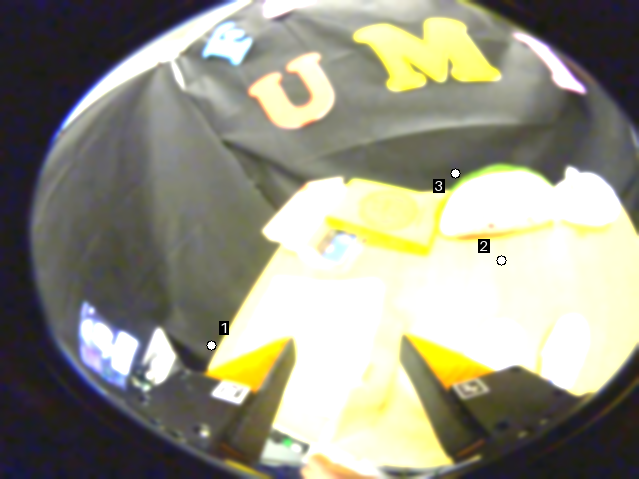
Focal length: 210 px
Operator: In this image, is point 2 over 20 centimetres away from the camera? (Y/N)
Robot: Y.
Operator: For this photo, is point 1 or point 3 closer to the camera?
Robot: point 3
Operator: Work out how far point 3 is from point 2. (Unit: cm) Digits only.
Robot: 42.5
